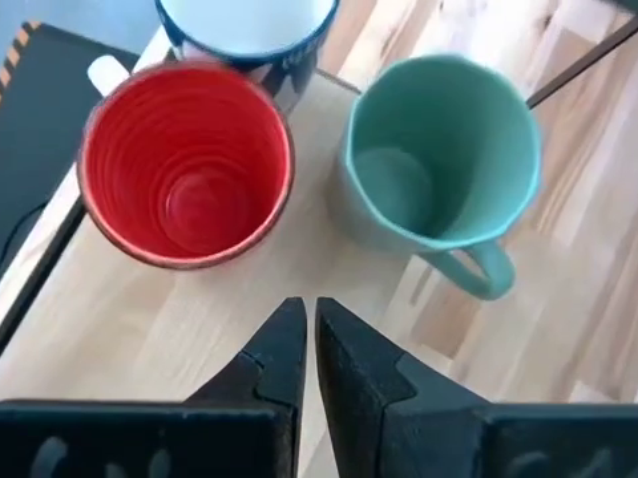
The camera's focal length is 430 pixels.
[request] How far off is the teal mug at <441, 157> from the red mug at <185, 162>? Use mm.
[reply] Approximately 149 millimetres.
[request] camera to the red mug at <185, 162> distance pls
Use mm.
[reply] Approximately 236 millimetres.
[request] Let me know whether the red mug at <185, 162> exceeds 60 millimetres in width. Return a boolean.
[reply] True
